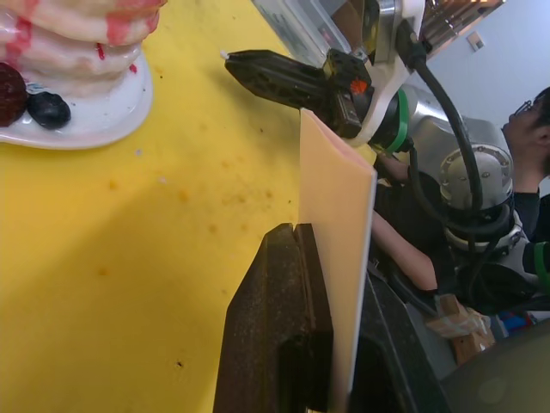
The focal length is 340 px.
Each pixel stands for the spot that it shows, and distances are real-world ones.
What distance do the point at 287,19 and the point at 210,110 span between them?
0.310 m

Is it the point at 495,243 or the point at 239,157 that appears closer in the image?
the point at 239,157

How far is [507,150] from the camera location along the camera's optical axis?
257mm

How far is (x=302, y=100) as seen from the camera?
0.810 feet

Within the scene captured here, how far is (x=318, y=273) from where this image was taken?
6.7 centimetres

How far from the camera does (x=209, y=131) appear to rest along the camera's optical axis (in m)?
0.203

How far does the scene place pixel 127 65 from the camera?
140mm

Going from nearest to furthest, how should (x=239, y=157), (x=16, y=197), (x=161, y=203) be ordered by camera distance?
(x=16, y=197) < (x=161, y=203) < (x=239, y=157)

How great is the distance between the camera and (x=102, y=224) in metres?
0.124

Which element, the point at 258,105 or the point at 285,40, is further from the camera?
the point at 285,40

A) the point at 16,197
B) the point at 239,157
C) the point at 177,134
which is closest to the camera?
the point at 16,197

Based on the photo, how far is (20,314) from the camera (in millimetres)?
93

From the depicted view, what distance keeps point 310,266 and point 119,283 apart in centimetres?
8.0

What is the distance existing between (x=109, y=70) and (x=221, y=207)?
0.262 feet

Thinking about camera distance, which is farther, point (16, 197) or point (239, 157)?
point (239, 157)

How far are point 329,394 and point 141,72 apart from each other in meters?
0.163

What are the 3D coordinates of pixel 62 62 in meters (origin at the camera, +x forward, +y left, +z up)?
(0.114, 0.072, 0.047)

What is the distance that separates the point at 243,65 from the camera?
0.234 m

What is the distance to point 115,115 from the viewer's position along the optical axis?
0.143 m

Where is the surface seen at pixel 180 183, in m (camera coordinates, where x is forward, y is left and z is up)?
(0.165, 0.046, 0.009)

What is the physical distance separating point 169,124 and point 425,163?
0.677ft

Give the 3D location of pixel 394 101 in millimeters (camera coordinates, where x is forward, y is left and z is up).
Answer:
(249, -88, 73)

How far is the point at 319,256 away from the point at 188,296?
8.3 centimetres
